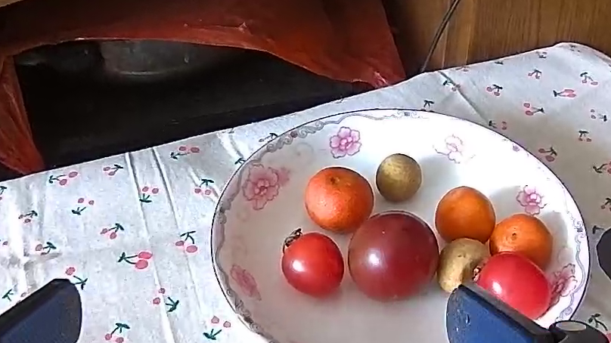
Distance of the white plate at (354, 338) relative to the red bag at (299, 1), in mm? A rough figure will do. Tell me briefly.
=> ~297 mm
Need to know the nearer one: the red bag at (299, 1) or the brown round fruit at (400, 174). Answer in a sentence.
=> I'd say the brown round fruit.
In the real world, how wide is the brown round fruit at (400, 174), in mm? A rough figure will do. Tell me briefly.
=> Around 25 mm, I'd say.
